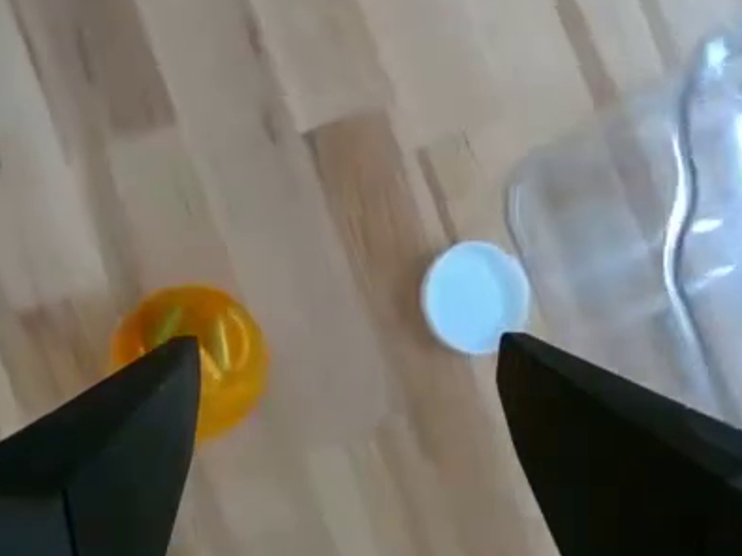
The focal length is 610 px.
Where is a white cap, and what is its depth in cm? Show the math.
Pixel: (478, 284)
Endpoints: (434, 332), (517, 261)
Size in pixels = √((517 − 434)² + (332 − 261)²) = 109 px
Physical size ≈ 4.6 cm
Distance = focal length × physical size ÷ size in pixels = 610 × 4.6 ÷ 109 = 25.7 cm
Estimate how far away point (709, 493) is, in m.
0.059
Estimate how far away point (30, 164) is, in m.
0.214
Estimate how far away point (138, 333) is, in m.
0.210
